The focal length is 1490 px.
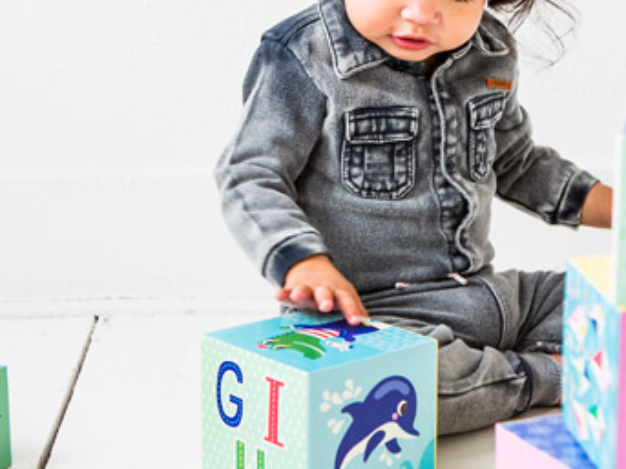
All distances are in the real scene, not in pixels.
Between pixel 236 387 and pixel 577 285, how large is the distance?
31cm

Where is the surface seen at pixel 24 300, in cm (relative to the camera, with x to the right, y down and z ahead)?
(-36, 8, 185)

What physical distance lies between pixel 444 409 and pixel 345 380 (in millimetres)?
219

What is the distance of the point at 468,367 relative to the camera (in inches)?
54.9

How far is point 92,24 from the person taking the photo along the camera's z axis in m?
1.78

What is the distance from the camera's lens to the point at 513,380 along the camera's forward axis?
4.68 ft

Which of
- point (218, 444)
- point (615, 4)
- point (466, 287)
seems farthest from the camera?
point (615, 4)

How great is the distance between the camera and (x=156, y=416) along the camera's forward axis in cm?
147

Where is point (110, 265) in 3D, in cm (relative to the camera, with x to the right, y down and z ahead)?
(-25, 4, 186)

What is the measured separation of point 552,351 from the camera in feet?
4.95

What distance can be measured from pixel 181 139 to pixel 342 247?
43cm

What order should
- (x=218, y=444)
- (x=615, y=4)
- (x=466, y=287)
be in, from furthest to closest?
(x=615, y=4)
(x=466, y=287)
(x=218, y=444)

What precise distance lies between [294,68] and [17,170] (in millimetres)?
539

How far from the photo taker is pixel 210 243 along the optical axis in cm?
185

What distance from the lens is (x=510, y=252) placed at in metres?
1.88

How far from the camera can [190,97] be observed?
181 centimetres

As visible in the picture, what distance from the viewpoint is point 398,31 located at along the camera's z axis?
1.36 metres

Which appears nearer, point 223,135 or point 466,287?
point 466,287

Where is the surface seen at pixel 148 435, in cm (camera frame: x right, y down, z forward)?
(-16, 19, 142)

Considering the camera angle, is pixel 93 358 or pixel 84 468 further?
pixel 93 358

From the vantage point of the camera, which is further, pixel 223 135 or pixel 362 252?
pixel 223 135

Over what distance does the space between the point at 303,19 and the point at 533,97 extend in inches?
18.3

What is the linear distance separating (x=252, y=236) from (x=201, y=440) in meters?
0.19
